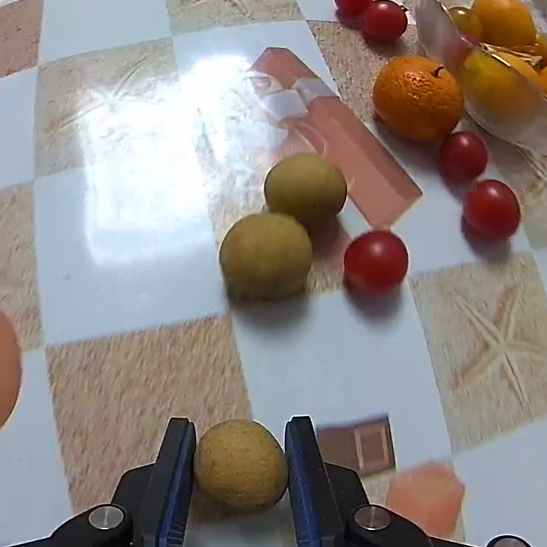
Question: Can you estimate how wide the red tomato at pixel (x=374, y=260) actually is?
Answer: 0.021 m

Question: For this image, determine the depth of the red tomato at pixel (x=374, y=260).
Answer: 0.138 m

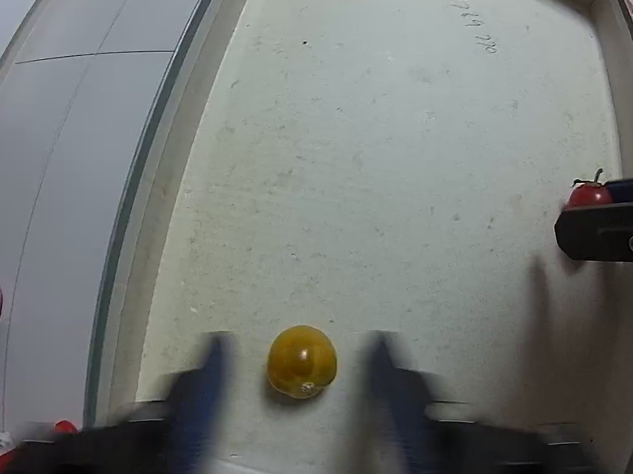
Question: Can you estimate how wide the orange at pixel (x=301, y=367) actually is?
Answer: 0.022 m

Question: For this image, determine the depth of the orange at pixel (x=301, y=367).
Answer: 0.109 m

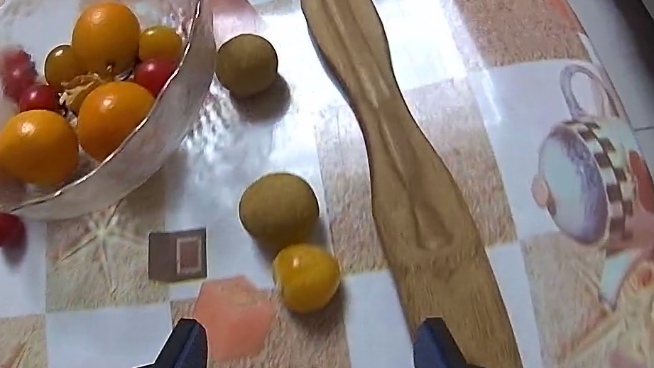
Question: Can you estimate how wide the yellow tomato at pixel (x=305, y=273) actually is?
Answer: 0.020 m

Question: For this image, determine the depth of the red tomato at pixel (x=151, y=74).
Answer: 0.160 m

